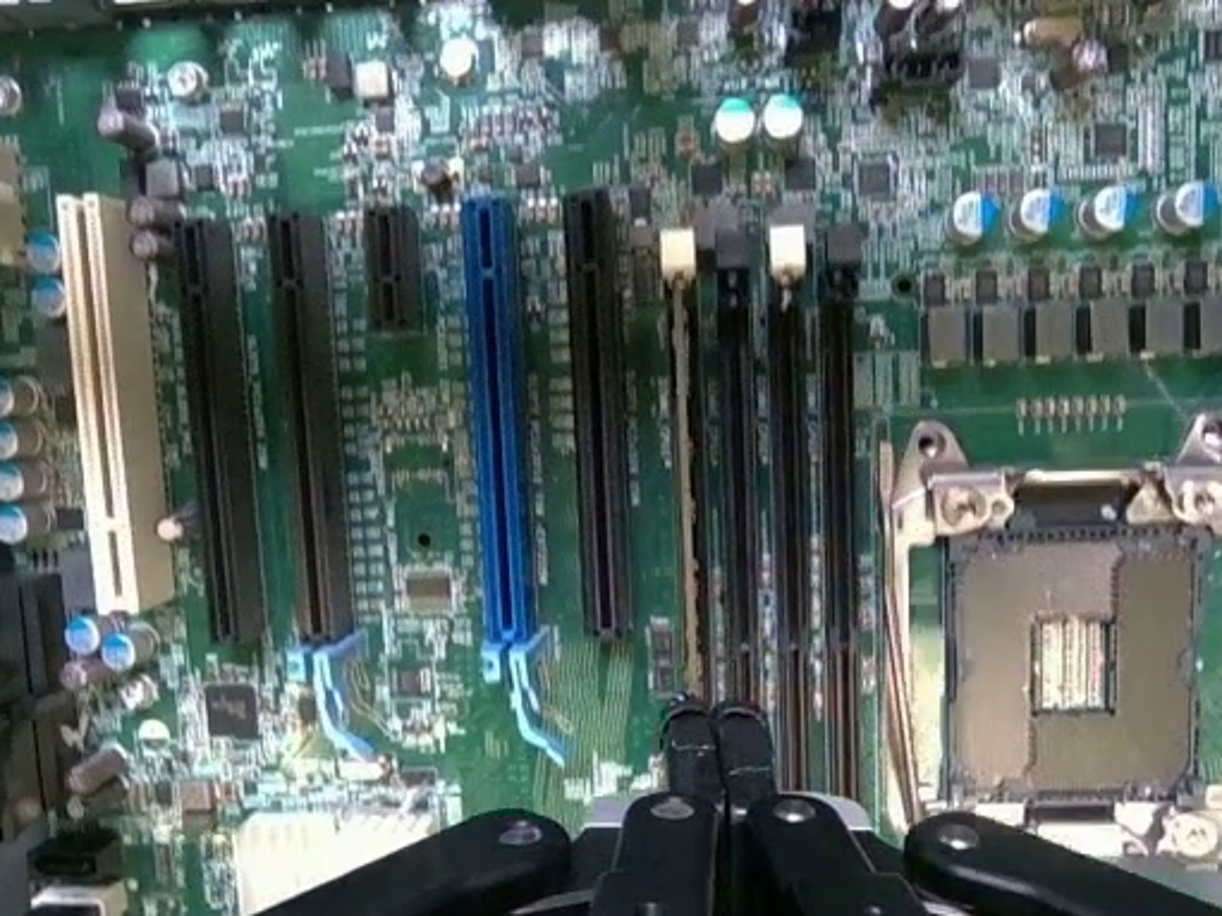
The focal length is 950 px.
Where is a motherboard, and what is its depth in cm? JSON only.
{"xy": [414, 477], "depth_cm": 20.2}
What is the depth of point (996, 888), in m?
0.094
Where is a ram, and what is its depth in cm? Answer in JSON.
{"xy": [687, 477], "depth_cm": 18.6}
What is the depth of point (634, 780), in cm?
20.5
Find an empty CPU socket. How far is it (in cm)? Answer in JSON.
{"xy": [1072, 642], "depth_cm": 19.3}
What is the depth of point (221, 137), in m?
0.198
